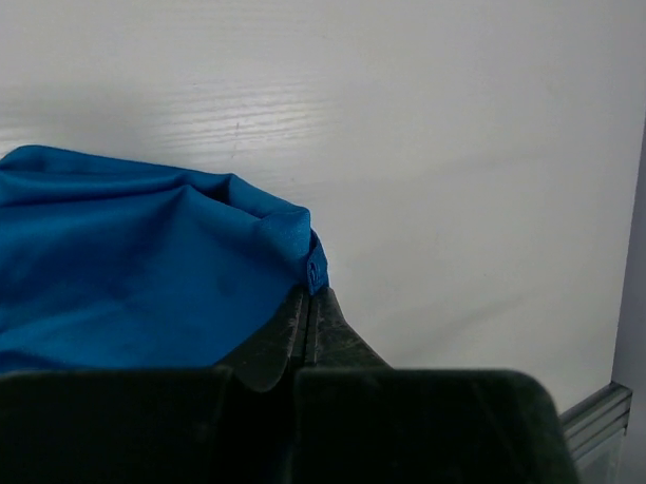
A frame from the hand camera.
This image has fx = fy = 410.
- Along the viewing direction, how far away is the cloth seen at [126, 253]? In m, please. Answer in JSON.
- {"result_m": 0.234}
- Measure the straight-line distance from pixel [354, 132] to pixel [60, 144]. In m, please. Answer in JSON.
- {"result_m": 0.185}
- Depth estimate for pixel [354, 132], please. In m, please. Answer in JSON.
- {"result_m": 0.304}
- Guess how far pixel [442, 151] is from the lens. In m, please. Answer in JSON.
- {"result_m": 0.349}
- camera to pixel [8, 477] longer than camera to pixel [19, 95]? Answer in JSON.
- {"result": false}
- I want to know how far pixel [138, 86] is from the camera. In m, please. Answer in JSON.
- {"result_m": 0.231}
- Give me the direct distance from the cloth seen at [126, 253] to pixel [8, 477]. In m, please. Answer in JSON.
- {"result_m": 0.223}
